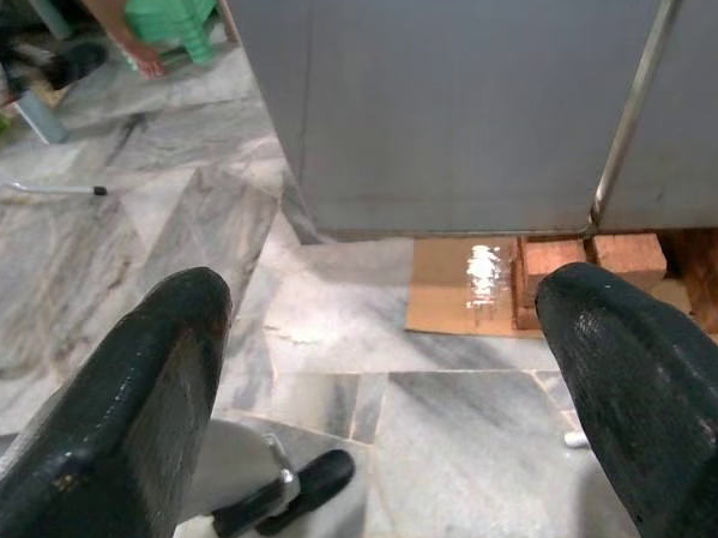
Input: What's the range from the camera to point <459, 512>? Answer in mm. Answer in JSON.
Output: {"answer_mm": 764}
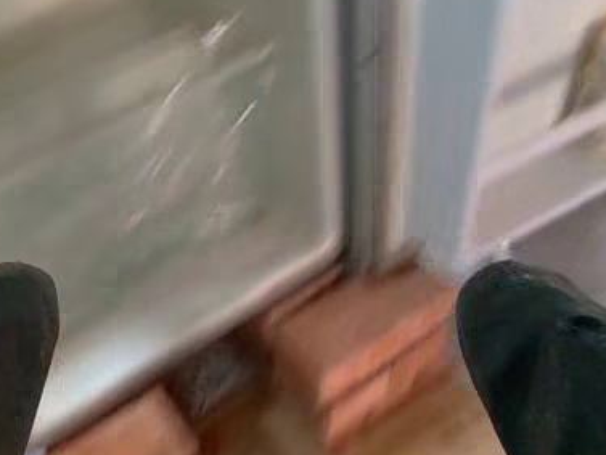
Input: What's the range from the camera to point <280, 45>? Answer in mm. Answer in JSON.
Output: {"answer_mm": 639}
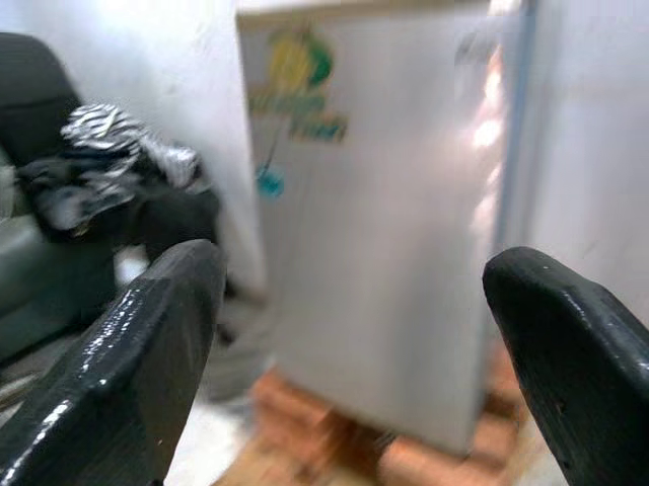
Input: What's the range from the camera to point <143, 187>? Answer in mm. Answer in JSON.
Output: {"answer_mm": 1146}
